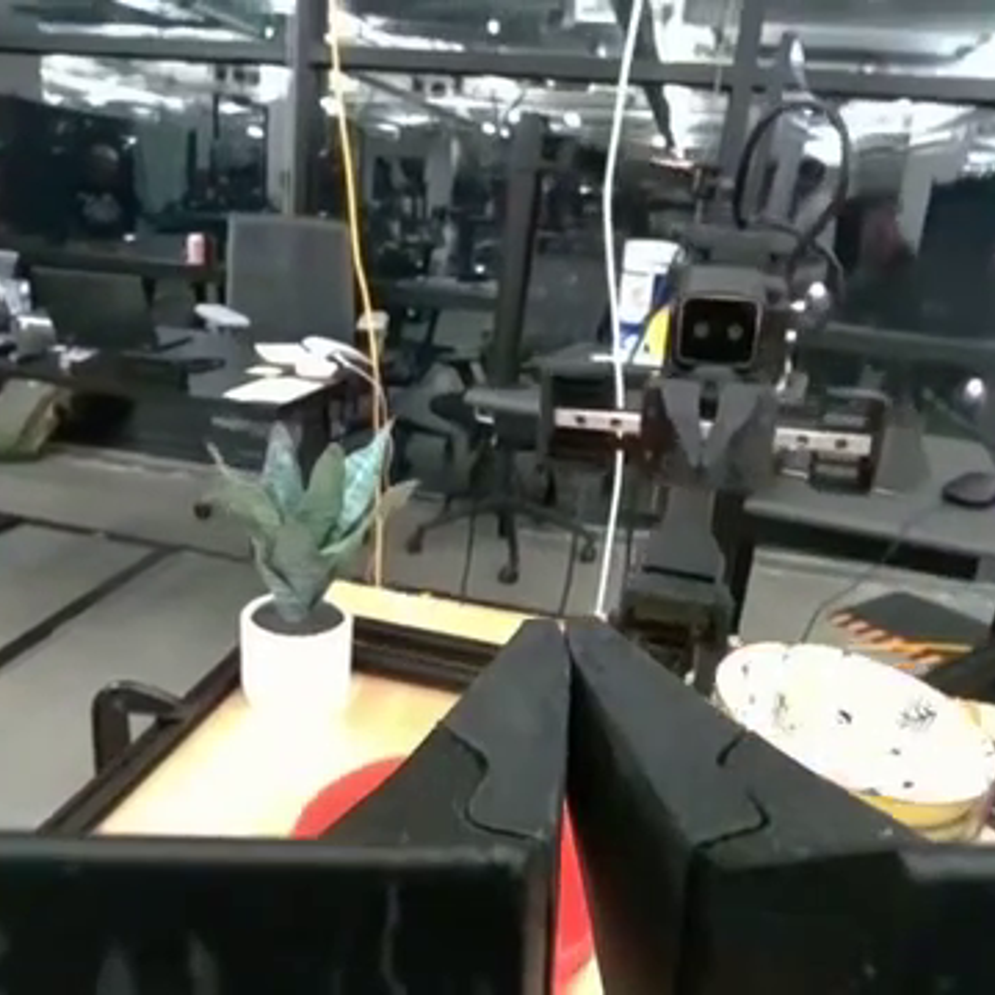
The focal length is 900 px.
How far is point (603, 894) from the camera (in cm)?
7.9
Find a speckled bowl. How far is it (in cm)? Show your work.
Pixel: (847, 714)
Opposite edges: (739, 650), (991, 799)
Apparent size = √((991 - 739)² + (799 - 650)²) = 293 px
True size ≈ 13.2 cm
Distance from the camera = focal length × true size / apparent size = 900 × 13.2 / 293 = 40.5 cm
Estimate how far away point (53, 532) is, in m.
3.537
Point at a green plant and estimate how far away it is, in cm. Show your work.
Pixel: (305, 520)
Opposite edges: (252, 535), (385, 456)
Apparent size = √((385 - 252)² + (535 - 456)²) = 155 px
True size ≈ 13.9 cm
Distance from the camera = focal length × true size / apparent size = 900 × 13.9 / 155 = 80.7 cm
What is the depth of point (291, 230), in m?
3.663
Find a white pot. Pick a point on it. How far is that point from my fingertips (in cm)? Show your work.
Where the fingertips would meet: pixel (540, 663), depth ≈ 11.0 cm
White pot: pixel (294, 664), depth ≈ 77.5 cm
Ahead = object depth - fingertip depth = 77.5 - 11.0 = 66.5 cm
Right of the fingertips ≈ -15.2 cm
Down from the fingertips ≈ 11.8 cm
Total distance = √(ahead² + right² + down²) = √(66.5² + (-15.2)² + 11.8²) = 69.2 cm
